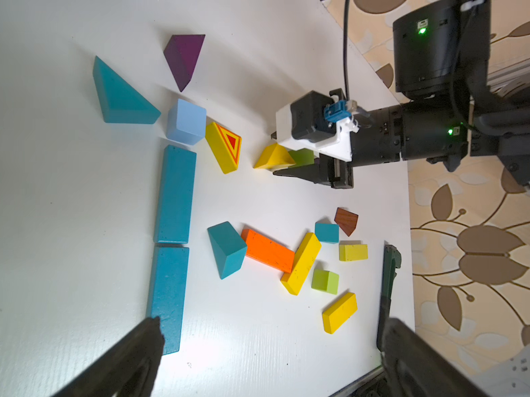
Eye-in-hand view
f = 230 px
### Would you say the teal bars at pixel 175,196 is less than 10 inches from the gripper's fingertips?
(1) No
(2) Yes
(2) Yes

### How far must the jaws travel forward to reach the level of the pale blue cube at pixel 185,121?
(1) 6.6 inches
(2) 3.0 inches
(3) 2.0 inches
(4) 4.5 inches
(1) 6.6 inches

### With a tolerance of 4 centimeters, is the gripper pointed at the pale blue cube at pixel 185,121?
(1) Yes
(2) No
(2) No

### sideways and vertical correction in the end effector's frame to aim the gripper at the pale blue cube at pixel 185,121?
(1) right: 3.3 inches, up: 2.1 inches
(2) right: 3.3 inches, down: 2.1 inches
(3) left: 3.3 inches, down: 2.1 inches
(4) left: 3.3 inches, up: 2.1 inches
(4) left: 3.3 inches, up: 2.1 inches

